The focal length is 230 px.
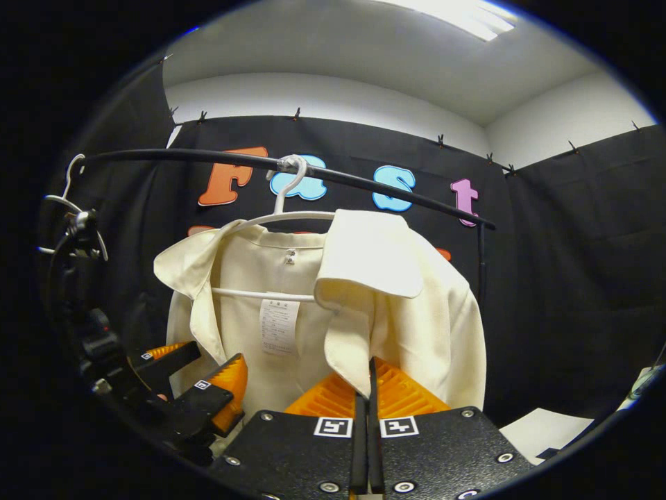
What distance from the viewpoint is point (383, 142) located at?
962mm

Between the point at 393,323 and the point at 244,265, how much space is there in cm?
21.1

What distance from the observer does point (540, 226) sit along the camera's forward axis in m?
0.821

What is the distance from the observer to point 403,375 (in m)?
0.104

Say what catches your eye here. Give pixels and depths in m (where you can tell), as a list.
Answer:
- black rail (362, 182): 0.302 m
- cream shirt (362, 305)
- white hanger (279, 214)

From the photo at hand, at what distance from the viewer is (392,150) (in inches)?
37.73

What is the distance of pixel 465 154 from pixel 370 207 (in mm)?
748

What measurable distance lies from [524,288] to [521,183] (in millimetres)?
760

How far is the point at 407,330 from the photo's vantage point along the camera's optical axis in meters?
0.137

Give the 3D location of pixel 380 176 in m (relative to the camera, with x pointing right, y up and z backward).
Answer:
(0.202, 0.373, -0.919)

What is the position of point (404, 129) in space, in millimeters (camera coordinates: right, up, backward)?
(550, 1145, -1532)

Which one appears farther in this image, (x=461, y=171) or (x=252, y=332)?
(x=461, y=171)

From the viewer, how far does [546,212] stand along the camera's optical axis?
2.594 ft

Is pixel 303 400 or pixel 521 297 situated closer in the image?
pixel 303 400

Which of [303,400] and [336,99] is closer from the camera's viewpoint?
[303,400]

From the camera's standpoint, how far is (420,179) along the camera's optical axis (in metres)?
0.944

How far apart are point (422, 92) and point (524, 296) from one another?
217.7cm

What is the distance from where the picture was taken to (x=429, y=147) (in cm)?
99.0
